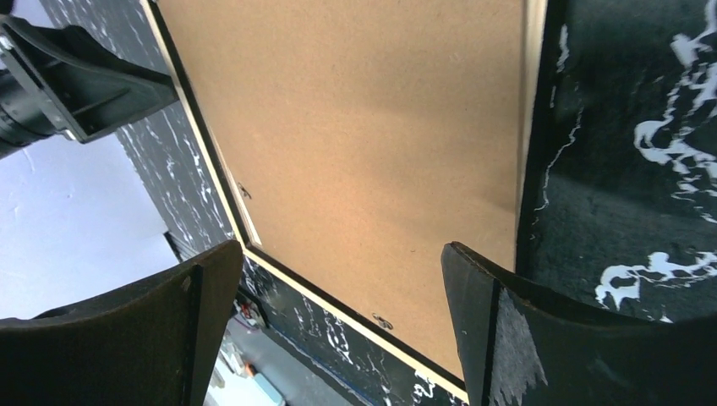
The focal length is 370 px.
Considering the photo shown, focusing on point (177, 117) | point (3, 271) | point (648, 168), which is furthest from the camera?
point (3, 271)

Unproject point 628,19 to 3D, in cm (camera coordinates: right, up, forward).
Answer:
(9.0, 6.2, 12.1)

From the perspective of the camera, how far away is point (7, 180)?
0.654 metres

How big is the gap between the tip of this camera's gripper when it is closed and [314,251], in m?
0.199

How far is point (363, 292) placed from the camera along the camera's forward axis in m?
0.316

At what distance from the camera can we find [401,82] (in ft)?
0.590

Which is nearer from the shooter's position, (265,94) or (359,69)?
(359,69)

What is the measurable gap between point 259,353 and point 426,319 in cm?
69.9

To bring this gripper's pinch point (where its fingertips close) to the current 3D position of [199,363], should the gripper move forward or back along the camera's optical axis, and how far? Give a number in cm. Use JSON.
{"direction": "back", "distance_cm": 4.1}

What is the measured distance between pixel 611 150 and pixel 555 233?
0.164ft

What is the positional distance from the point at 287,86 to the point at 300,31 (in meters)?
0.042

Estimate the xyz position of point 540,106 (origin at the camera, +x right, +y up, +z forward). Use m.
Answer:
(0.076, 0.042, 0.153)

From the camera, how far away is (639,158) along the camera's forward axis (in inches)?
5.43

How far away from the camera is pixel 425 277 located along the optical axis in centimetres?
24.5

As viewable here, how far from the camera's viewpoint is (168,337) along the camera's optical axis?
91 millimetres

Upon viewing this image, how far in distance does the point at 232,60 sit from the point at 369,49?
0.138 metres

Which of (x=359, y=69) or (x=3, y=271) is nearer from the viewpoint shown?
(x=359, y=69)

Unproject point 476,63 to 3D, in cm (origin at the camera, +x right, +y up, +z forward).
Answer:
(4.8, 5.9, 15.0)

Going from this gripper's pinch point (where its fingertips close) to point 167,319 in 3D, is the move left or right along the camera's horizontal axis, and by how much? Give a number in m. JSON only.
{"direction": "left", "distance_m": 0.040}

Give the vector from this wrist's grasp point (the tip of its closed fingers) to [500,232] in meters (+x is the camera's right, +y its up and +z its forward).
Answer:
(0.080, 0.005, 0.036)

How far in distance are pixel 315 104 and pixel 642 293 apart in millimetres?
199

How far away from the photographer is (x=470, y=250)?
127mm

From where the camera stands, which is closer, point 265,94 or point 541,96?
point 541,96

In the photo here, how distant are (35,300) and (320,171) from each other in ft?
2.638

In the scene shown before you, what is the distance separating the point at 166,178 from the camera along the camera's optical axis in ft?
2.093

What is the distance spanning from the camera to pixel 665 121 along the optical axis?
5.01 inches

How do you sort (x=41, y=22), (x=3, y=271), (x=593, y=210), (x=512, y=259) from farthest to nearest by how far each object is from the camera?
1. (x=3, y=271)
2. (x=41, y=22)
3. (x=512, y=259)
4. (x=593, y=210)
